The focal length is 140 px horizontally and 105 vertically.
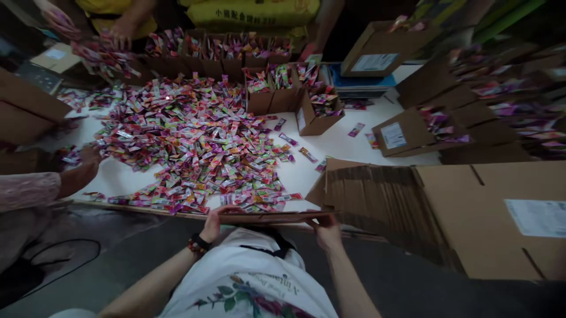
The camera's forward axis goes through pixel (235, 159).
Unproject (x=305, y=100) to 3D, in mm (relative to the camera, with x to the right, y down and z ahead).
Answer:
(293, -326, 579)

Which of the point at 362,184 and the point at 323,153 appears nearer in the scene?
the point at 362,184

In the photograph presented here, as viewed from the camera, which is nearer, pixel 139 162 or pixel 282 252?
pixel 282 252

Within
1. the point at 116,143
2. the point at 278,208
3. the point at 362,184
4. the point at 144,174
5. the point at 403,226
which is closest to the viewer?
the point at 403,226

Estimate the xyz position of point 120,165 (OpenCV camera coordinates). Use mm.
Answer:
(-609, 47, 729)

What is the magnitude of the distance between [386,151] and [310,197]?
1.487ft

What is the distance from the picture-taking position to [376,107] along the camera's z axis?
2.401ft

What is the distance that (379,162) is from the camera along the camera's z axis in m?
0.62

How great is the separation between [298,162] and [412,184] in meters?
0.37

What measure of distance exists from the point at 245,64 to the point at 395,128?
773 mm

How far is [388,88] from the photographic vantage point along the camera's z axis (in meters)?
0.66

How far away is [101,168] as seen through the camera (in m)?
0.74

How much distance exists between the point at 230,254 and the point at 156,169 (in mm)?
602

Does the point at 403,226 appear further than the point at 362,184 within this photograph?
No

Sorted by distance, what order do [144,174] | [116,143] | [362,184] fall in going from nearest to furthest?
[362,184] → [116,143] → [144,174]

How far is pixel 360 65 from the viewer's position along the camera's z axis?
59.6 centimetres

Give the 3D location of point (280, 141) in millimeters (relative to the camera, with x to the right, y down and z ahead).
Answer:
(219, -111, 682)

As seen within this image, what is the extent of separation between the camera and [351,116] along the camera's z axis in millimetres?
719

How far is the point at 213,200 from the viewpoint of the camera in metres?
0.62

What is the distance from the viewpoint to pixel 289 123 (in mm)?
716

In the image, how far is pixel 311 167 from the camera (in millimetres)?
634

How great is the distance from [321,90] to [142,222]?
1.24 meters

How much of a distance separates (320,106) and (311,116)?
3.63 inches
